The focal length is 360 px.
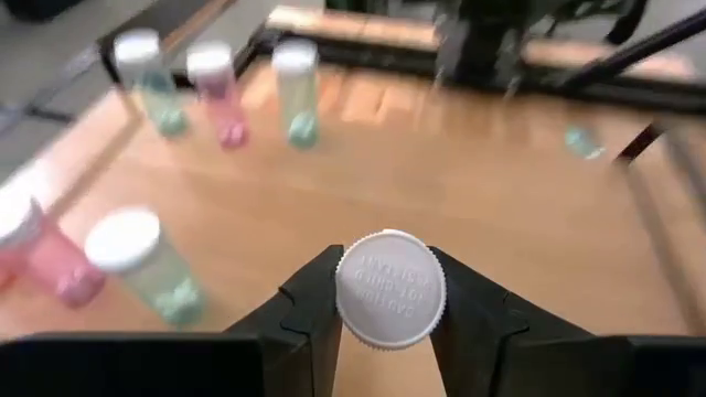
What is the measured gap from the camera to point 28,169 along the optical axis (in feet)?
0.776

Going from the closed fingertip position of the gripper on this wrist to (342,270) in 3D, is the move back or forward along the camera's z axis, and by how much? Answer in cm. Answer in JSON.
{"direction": "back", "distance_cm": 2.7}

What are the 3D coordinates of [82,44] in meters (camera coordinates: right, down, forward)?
(-1.764, -1.012, 2.279)

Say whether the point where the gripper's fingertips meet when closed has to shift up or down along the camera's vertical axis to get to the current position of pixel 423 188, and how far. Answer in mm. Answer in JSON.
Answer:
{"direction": "up", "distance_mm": 27}

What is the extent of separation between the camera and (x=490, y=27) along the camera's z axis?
49.9cm

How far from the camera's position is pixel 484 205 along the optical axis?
21.7 cm

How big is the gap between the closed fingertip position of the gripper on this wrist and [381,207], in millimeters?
106

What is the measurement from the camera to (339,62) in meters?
0.592

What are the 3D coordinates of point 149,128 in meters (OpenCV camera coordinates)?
(-0.154, -0.054, 0.265)

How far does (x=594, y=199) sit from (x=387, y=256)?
0.200 m

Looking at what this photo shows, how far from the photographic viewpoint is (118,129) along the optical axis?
263 mm

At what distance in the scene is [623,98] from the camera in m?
0.518

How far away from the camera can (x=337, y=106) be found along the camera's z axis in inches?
20.58

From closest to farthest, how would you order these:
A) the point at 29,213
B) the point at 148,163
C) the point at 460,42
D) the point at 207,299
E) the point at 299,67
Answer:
the point at 29,213, the point at 207,299, the point at 299,67, the point at 148,163, the point at 460,42

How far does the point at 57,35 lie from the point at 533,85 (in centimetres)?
302.8

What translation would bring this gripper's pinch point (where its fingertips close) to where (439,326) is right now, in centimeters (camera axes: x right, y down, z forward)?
(1.0, 1.2, -2.2)

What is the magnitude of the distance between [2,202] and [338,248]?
144 millimetres

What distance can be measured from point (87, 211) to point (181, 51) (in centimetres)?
242.9

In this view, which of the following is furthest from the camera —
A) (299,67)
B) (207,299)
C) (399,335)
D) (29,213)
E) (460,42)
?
(460,42)

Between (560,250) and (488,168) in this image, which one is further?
(488,168)

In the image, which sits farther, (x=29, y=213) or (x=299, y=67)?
(x=299, y=67)

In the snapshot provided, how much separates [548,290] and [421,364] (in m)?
0.079

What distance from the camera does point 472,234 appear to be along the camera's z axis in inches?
8.02

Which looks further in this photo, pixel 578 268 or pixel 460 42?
pixel 460 42

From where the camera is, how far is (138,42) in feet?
0.732

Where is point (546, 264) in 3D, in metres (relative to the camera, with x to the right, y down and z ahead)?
(0.103, 0.034, 0.192)

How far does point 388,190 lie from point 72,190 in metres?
0.201
